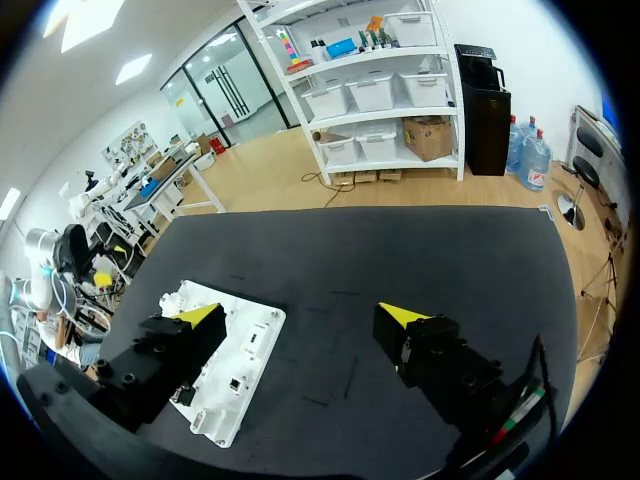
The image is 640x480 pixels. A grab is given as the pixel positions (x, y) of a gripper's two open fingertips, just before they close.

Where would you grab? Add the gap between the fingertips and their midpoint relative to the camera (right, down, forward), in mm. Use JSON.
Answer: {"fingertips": [[243, 362], [277, 318]], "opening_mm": 88, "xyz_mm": [-71, 155, 275]}

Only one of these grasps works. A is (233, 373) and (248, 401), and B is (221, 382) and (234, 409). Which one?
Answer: A

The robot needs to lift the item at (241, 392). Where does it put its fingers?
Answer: [[226, 378], [259, 394]]

